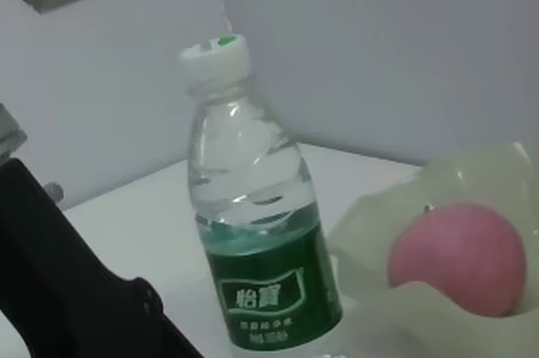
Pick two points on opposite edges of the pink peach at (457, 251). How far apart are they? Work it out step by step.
Real size ≈ 6.2 cm
Endpoints: (402, 233), (525, 275)
Size in the image = √((525 - 402)² + (275 - 233)²) = 130 px
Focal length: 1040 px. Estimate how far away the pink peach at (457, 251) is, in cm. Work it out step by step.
Depth = focal length · real size / size in the image = 1040 · 6.2 / 130 = 49.6 cm
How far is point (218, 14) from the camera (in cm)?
97.0
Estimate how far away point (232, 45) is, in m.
0.478
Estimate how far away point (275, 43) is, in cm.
91.3
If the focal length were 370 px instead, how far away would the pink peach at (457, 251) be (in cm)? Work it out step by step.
Depth = focal length · real size / size in the image = 370 · 6.2 / 130 = 17.6 cm
